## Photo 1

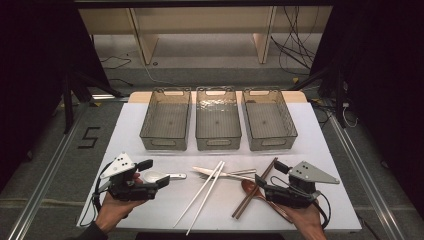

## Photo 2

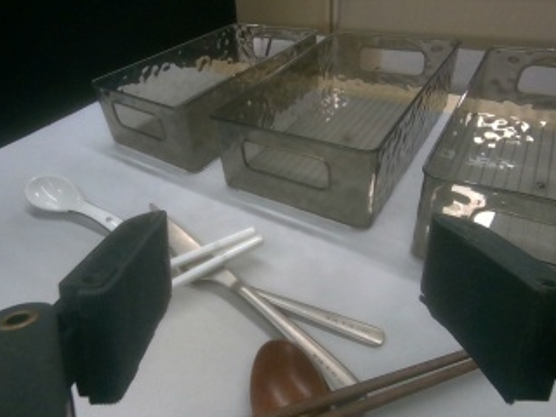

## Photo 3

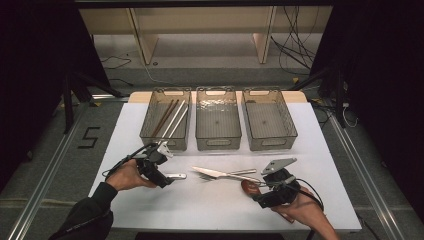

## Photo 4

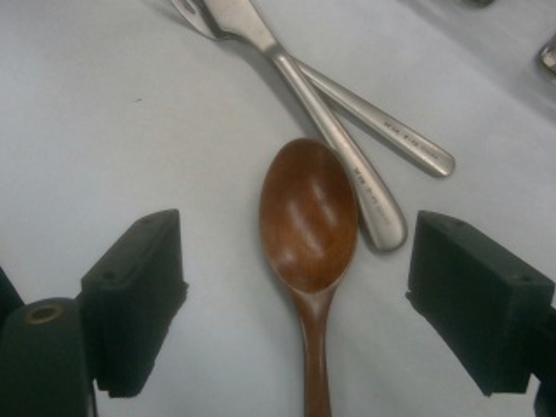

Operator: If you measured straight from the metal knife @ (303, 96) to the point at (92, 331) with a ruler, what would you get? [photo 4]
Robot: 146 mm
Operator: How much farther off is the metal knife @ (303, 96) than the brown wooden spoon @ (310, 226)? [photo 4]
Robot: 27 mm
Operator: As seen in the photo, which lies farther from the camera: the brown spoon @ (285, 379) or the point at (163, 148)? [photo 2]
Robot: The point at (163, 148)
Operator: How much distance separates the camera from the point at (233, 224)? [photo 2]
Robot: 333 mm
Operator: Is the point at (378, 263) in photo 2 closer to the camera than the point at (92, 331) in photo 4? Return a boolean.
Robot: False
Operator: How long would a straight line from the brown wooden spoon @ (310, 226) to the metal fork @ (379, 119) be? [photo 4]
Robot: 69 mm
